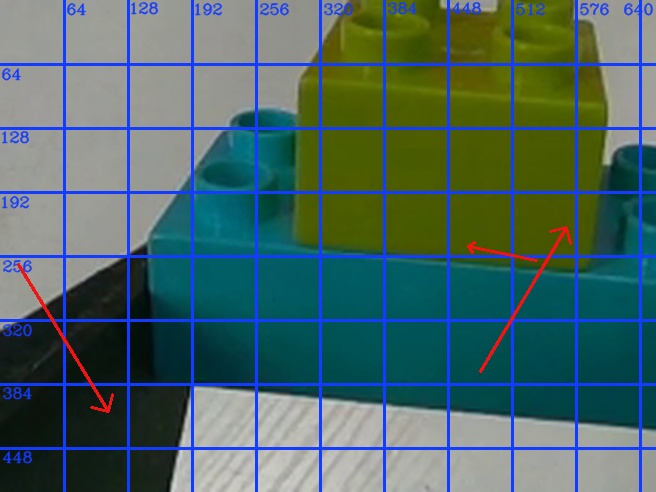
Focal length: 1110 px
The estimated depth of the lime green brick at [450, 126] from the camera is 4.4 inches.
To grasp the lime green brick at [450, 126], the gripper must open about 1.2 inches.
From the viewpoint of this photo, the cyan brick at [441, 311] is 4.7 inches away.
